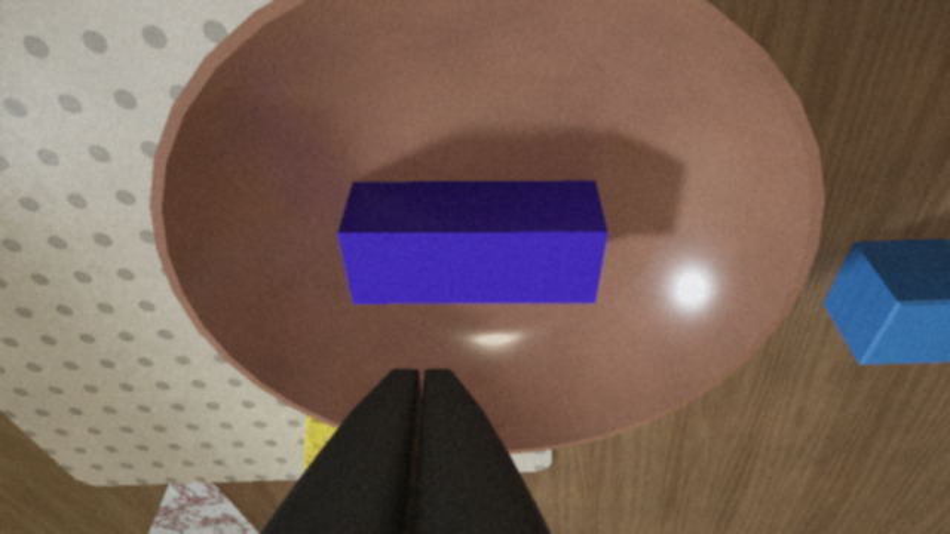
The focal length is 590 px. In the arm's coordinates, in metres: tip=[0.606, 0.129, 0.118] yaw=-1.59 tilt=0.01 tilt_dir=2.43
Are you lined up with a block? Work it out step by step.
Block: pixel (474, 242)
Where the gripper would land: (446, 129)
Offset right in the image: about 0.008 m
Offset up in the image: about -0.023 m
Image right, in the arm's axes = (cos(yaw), sin(yaw)) = (cos(-1.59), sin(-1.59)) = (-0.019, -1.000)
Image up, in the arm's axes = (-sin(yaw), cos(yaw)) = (1.000, -0.019)
Move = offset right * image right + offset up * image up = 0.008 * (-0.019, -1.000) + (-0.023) * (1.000, -0.019) = (-0.023, -0.008) m
Goal = tip + move = (0.606, 0.129) + (-0.023, -0.008) = (0.583, 0.121) m
Distance to move = sqrt((-0.023)^2 + (-0.008)^2) = 0.024 m
Lined up (within 0.02 m)? 0.024 >= 0.02, so no
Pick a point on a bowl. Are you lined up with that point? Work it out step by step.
Bowl: pixel (492, 110)
Where the gripper would land: (446, 129)
Offset right in the image: about 0.014 m
Offset up in the image: about 0.006 m
Image right, in the arm's axes = (cos(yaw), sin(yaw)) = (cos(-1.59), sin(-1.59)) = (-0.019, -1.000)
Image up, in the arm's axes = (-sin(yaw), cos(yaw)) = (1.000, -0.019)
Move = offset right * image right + offset up * image up = 0.014 * (-0.019, -1.000) + 0.006 * (1.000, -0.019) = (0.006, -0.014) m
Goal = tip + move = (0.606, 0.129) + (0.006, -0.014) = (0.612, 0.115) m
Distance to move = sqrt(0.006^2 + (-0.014)^2) = 0.015 m
Lined up (within 0.02 m)? 0.015 < 0.02, so yes
